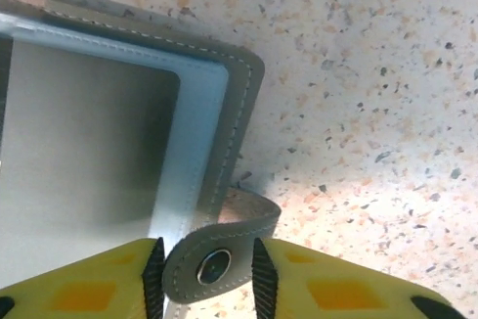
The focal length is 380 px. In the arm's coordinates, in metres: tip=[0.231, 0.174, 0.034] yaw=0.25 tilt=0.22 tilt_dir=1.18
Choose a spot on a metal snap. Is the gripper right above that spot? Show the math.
Metal snap: at (214, 265)
Spot straight below the gripper: (209, 257)
Offset right in the image ≈ 0.002 m
Offset up in the image ≈ -0.001 m
Image right, in the arm's axes = (cos(yaw), sin(yaw)) = (cos(0.25), sin(0.25)) = (0.969, 0.247)
Image up, in the arm's axes = (-sin(yaw), cos(yaw)) = (-0.247, 0.969)
Move = offset right * image right + offset up * image up = 0.002 * (0.969, 0.247) + (-0.001) * (-0.247, 0.969) = (0.002, 0.000) m
New position = tip + move = (0.231, 0.174) + (0.002, 0.000) = (0.233, 0.174) m
Distance to move = sqrt(0.002^2 + 0.000^2) = 0.002 m
Lined up (within 0.02 m)? 0.002 < 0.02, so yes
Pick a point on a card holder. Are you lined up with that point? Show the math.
Card holder: at (75, 131)
Spot straight below the gripper: (209, 257)
Offset right in the image ≈ -0.031 m
Offset up in the image ≈ 0.028 m
Image right, in the arm's axes = (cos(yaw), sin(yaw)) = (cos(0.25), sin(0.25)) = (0.969, 0.247)
Image up, in the arm's axes = (-sin(yaw), cos(yaw)) = (-0.247, 0.969)
Move = offset right * image right + offset up * image up = -0.031 * (0.969, 0.247) + 0.028 * (-0.247, 0.969) = (-0.037, 0.019) m
New position = tip + move = (0.231, 0.174) + (-0.037, 0.019) = (0.194, 0.193) m
Distance to move = sqrt((-0.037)^2 + 0.019^2) = 0.042 m
Lined up (within 0.02 m)? 0.042 >= 0.02, so no
